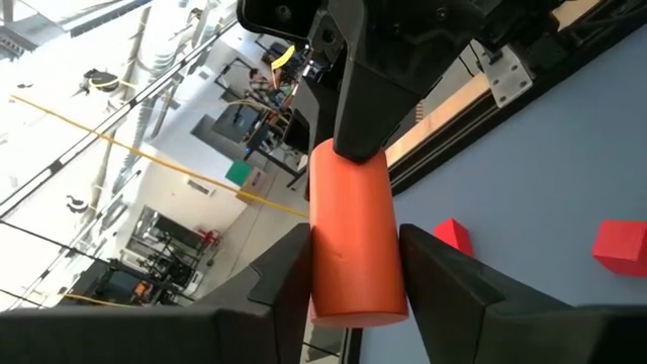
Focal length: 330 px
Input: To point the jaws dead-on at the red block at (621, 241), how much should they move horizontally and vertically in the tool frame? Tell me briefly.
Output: Move 20.1 centimetres to the right and 6.1 centimetres down.
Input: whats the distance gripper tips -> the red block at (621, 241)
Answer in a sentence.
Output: From the fingertips, the distance to the red block at (621, 241) comes to 23.7 centimetres.
